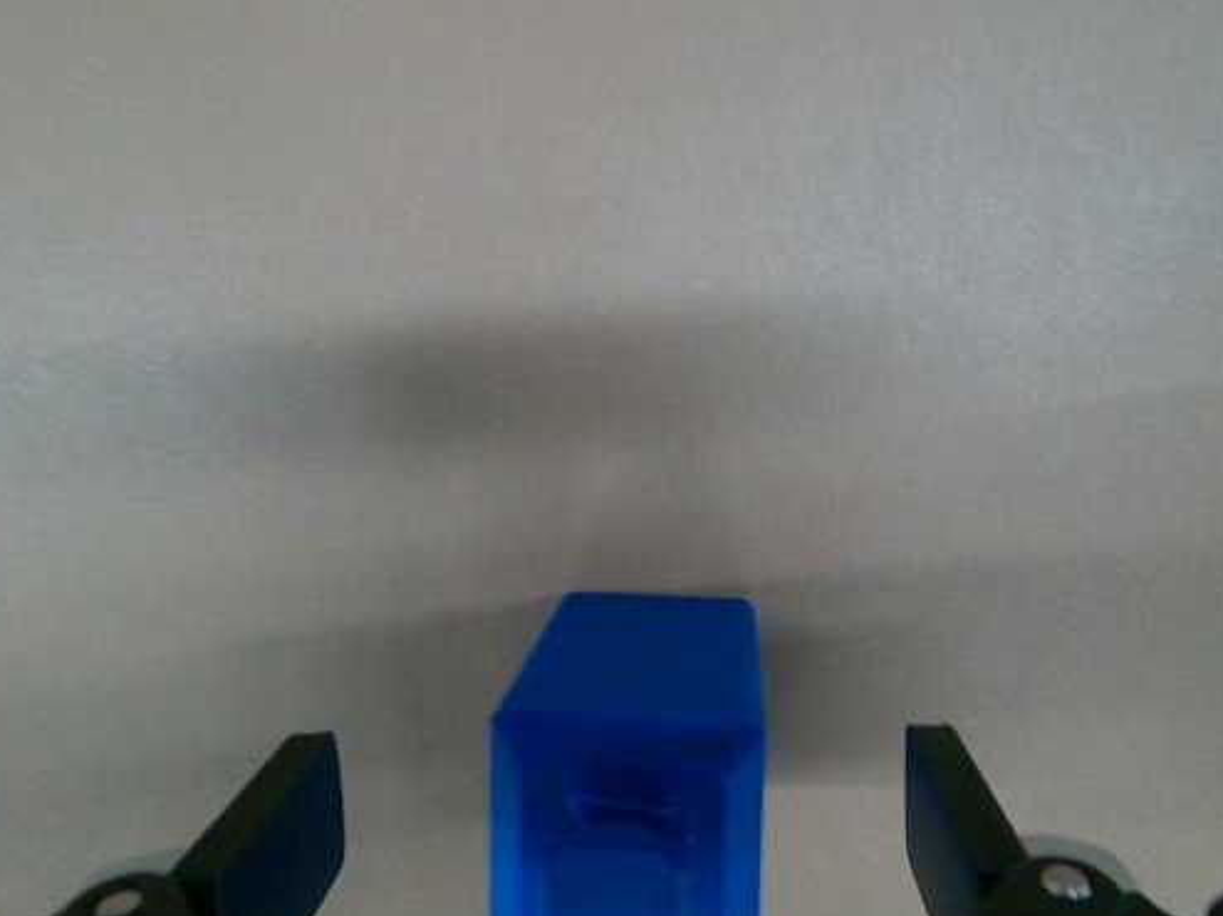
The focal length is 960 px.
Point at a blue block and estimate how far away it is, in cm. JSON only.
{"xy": [627, 726], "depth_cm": 15.7}
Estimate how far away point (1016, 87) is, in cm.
21.0
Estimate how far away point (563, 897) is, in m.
0.15
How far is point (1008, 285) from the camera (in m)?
0.21
